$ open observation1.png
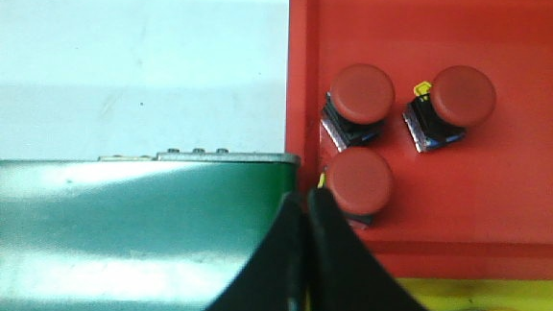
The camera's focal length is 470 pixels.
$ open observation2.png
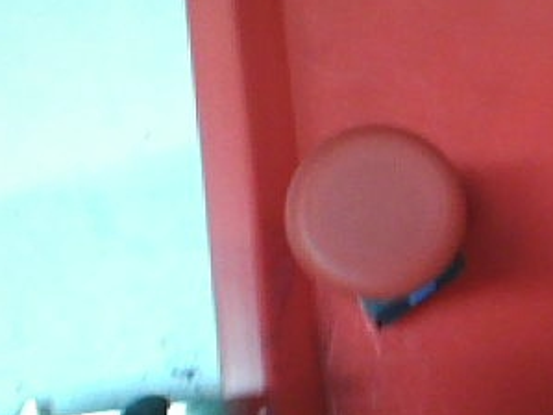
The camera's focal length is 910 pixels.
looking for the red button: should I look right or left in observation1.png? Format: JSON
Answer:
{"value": "right"}
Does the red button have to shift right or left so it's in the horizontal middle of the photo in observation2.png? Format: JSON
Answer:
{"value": "left"}
